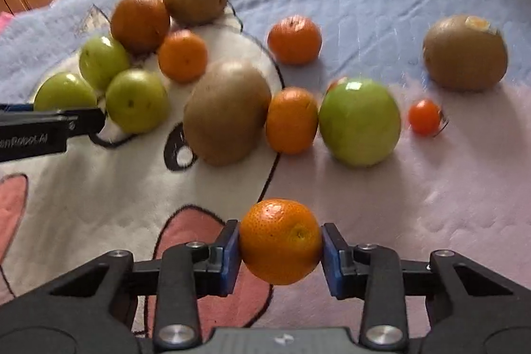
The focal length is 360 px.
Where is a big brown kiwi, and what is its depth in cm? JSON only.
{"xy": [226, 107], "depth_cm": 20.2}
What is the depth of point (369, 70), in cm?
25.8
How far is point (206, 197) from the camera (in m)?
0.21
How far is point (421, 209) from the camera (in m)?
0.19
